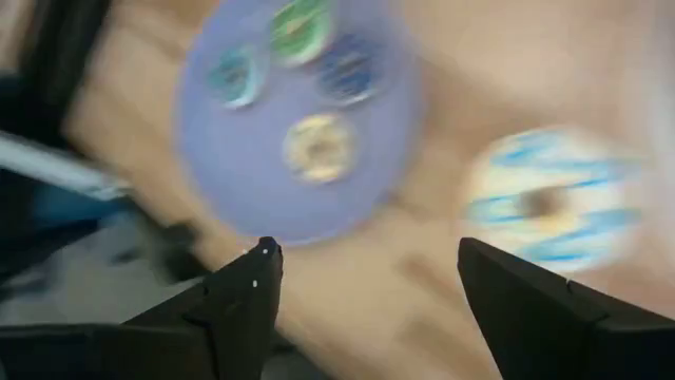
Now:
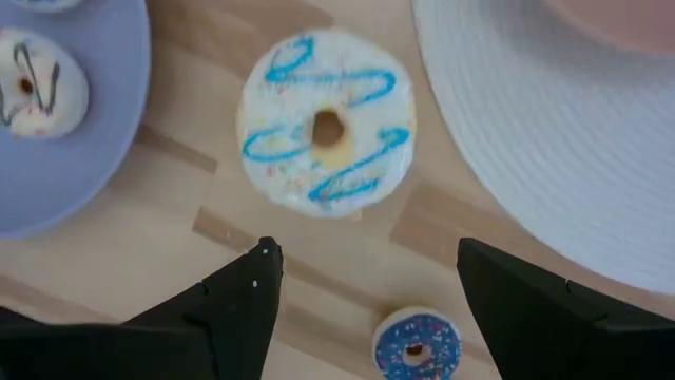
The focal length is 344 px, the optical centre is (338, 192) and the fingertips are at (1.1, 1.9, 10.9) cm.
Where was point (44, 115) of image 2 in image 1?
[325, 171]
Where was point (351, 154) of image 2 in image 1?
[565, 227]
